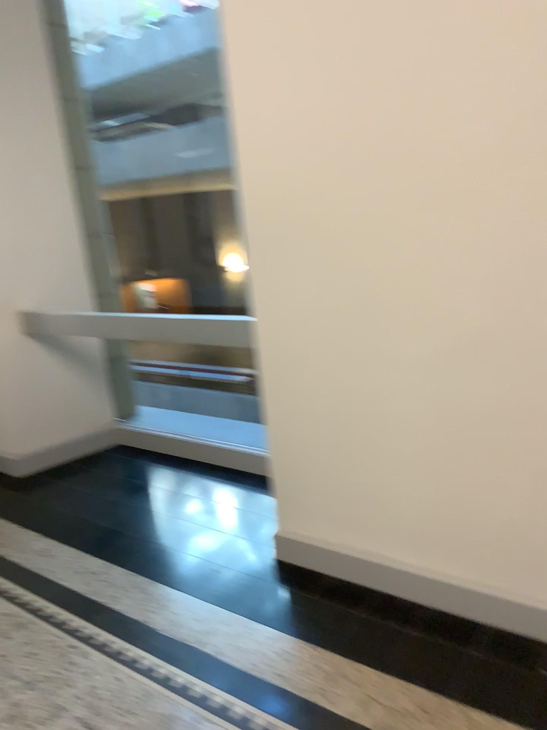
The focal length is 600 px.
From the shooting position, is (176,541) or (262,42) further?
(176,541)

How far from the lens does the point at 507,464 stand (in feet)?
6.04

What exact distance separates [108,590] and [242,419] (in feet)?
5.44

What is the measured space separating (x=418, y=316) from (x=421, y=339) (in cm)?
7

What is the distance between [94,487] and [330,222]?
7.04 ft

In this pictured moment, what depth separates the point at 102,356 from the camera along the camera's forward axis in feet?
12.6

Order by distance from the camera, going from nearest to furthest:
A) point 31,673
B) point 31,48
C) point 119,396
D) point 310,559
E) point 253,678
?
point 253,678 < point 31,673 < point 310,559 < point 31,48 < point 119,396

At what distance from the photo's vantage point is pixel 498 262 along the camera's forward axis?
1.70 m

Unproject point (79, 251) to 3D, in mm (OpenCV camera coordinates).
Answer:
(-1183, -679, 3672)

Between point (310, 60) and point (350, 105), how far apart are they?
0.66ft

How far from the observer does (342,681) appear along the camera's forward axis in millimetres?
1836

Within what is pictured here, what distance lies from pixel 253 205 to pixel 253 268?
23cm

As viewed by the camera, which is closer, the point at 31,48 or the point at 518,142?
the point at 518,142

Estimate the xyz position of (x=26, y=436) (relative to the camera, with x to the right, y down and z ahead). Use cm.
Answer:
(-149, 44, 363)

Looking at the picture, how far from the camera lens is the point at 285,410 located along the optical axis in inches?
90.6

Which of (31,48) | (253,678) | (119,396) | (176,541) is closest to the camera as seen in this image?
(253,678)

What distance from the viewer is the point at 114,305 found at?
4.01m

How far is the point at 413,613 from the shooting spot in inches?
81.9

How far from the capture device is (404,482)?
208 cm

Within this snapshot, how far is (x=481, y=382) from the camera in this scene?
1.82m

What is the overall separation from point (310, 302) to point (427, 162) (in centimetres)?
61

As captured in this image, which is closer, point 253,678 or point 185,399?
point 253,678

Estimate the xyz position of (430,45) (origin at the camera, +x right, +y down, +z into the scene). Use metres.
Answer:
(0.43, -0.87, 1.65)
